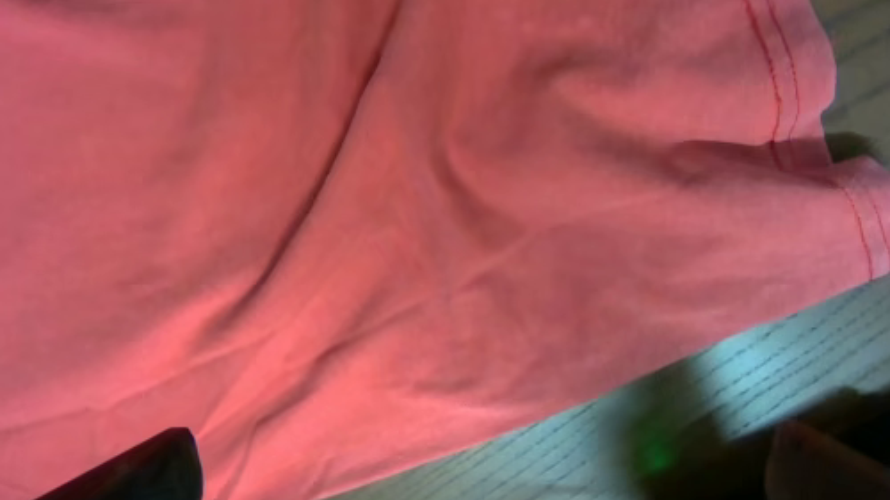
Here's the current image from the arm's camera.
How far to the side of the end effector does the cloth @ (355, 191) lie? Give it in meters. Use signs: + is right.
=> -0.051
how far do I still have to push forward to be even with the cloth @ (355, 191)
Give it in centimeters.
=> 15.1
